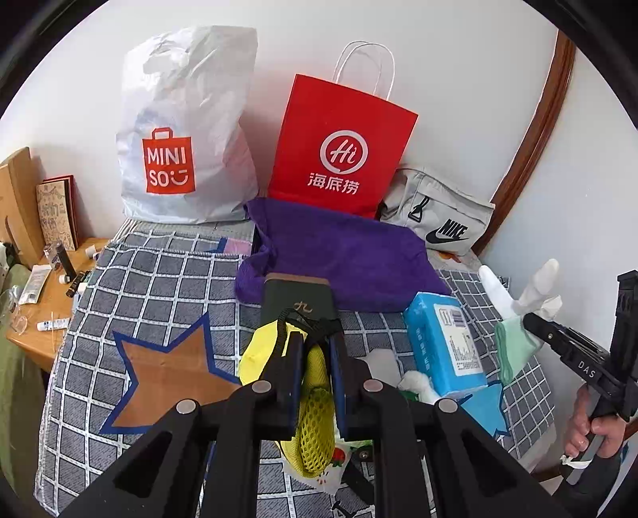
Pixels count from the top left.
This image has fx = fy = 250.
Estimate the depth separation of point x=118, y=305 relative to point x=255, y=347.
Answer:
10.6 centimeters
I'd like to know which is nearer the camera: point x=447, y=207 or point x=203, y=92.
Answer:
Point x=203, y=92
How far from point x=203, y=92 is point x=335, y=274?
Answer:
33.0 centimeters
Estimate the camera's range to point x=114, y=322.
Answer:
22.4 centimeters
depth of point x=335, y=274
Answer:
38.8 centimeters
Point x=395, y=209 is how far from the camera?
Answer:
52.3 centimeters
